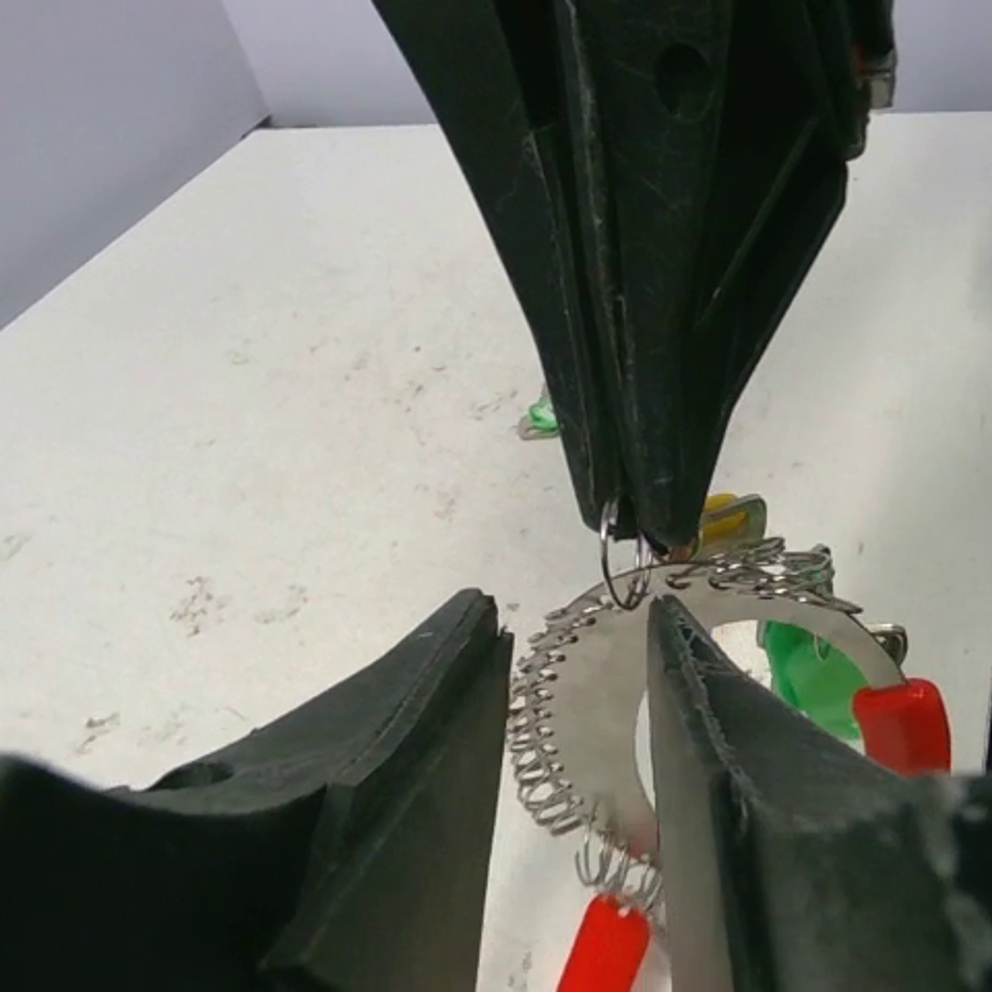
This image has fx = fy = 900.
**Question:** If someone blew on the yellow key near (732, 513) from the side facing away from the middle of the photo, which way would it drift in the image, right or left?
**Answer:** left

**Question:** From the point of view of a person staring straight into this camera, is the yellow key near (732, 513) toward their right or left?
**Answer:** left

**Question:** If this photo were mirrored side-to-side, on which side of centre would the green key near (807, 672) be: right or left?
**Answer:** left

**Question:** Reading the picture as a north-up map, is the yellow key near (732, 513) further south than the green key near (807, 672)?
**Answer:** no

